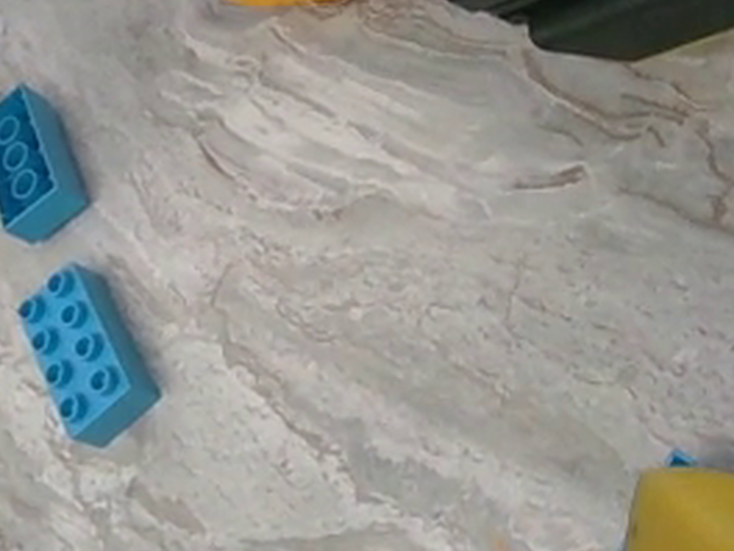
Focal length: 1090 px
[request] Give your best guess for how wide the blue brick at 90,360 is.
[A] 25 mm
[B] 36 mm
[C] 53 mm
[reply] [B]
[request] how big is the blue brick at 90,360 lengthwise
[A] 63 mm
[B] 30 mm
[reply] [A]
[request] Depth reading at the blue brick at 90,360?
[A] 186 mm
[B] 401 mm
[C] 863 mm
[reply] [B]
